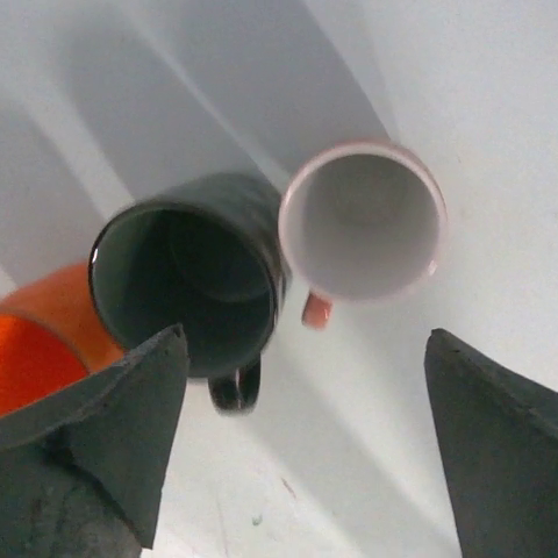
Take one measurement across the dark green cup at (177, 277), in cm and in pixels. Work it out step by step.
Real span ≈ 8.8 cm
Endpoints: (92, 253), (280, 306)
Apparent span = √((280 − 92)² + (306 − 253)²) = 195 px
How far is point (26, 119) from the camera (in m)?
0.30
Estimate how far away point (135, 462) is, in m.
0.11
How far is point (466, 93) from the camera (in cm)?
26.1
